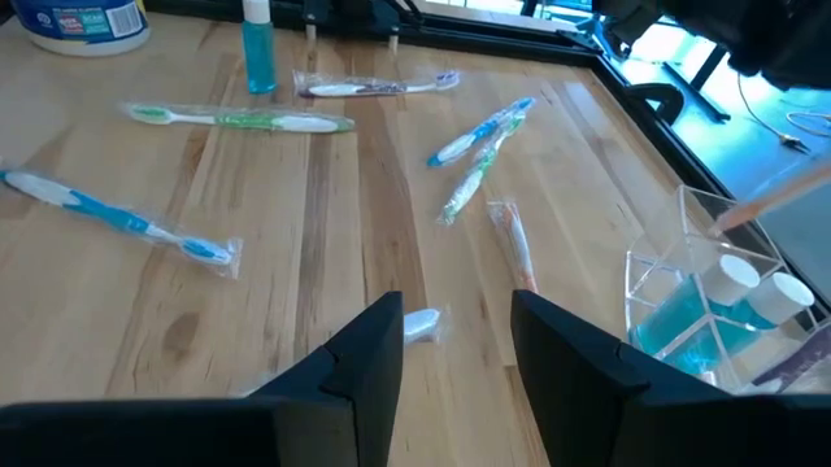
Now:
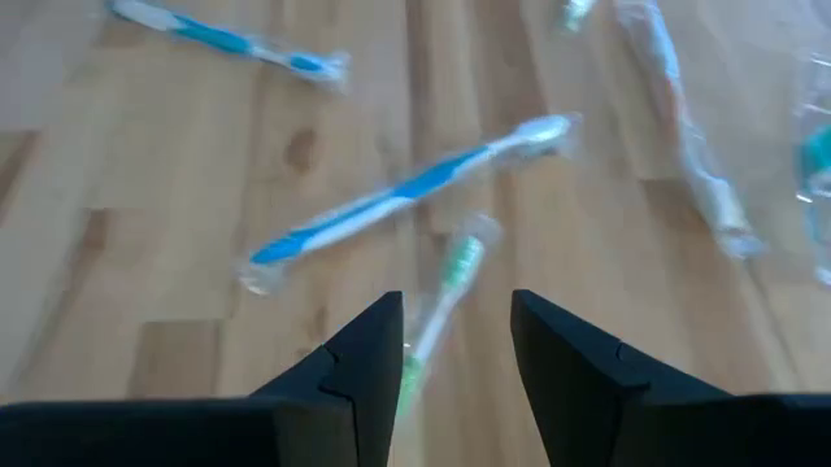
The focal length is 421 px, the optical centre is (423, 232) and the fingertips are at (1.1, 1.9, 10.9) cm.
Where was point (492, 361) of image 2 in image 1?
out of view
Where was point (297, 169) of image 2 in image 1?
[176, 355]
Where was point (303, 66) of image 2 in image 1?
[196, 251]
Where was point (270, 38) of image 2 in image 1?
[168, 218]
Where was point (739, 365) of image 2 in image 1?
out of view
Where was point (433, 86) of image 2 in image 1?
[322, 270]
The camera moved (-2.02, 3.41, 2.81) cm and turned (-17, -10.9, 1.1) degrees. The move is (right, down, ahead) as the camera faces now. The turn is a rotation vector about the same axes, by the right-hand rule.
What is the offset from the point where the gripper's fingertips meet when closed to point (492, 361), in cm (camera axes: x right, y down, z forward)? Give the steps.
Match in image 1: out of view, so can't triangulate
Estimated depth ~ 19.4 cm
Right of the camera = (x - centre x) * depth / focal length = (492 - 423) * 19.4 / 421 = 3.2 cm
Down from the camera = (y - centre y) * depth / focal length = (361 - 232) * 19.4 / 421 = 5.9 cm
From the fingertips = (right, down, depth) - fingertips = (3.2, 5.9, 19.4) - (1.1, 1.9, 10.9) = (2.1, 4.0, 8.5) cm
Between the fingers? no
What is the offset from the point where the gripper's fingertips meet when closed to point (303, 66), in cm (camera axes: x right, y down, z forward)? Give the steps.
Match in image 1: (196, 251)
Lens distortion: small
With the camera's turn undone = (196, 251) rotated by (17, 10.9, -1.1) degrees = (286, 130)
Parallax in y = 130 - 66 = 64 px
Pixels from centre = 130 - 232 = -102 px
Depth = (focal length * move down - pixels from centre * move ahead) / parallax = (421 * 3.41 - (-102) * 2.81) / 64 = (1435.61 - (-286.62)) / 64 = 1722.23 / 64 = 26.9 cm
Right of the camera = (x - centre x) * depth / focal length = (303 - 423) * 26.9 / 421 = -7.7 cm
Down from the camera = (y - centre y) * depth / focal length = (66 - 232) * 26.9 / 421 = -10.6 cm
From the fingertips = (right, down, depth) - fingertips = (-7.7, -10.6, 26.9) - (1.1, 1.9, 10.9) = (-8.8, -12.5, 16.0) cm
Between the fingers? no
